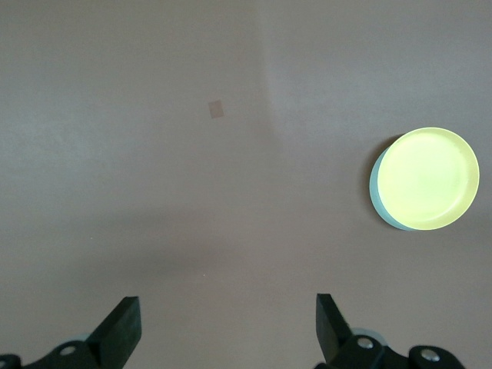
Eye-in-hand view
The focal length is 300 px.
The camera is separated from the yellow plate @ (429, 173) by 0.554 m.
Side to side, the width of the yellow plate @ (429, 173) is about 0.182 m.
